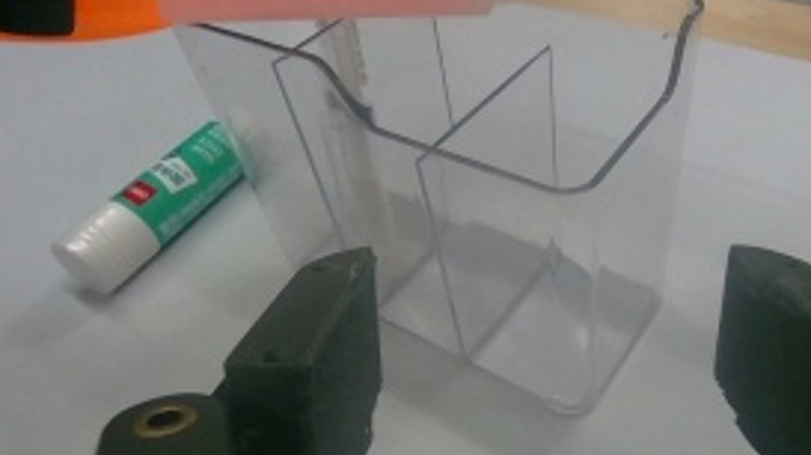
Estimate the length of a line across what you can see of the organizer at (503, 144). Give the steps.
True span ~ 12.5 cm
Edge pixels: (245, 148), (671, 205)
Span in the image = sqrt((671 - 245)**2 + (205 - 148)**2) = 430 px
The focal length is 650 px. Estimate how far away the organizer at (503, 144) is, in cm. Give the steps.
Depth = focal length * true span / span in the image = 650 * 12.5 / 430 = 18.9 cm
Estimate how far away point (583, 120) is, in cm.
19.1
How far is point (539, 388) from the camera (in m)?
0.195
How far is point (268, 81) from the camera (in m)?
0.161
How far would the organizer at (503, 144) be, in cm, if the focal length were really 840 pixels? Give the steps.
Depth = focal length * true span / span in the image = 840 * 12.5 / 430 = 24.4 cm
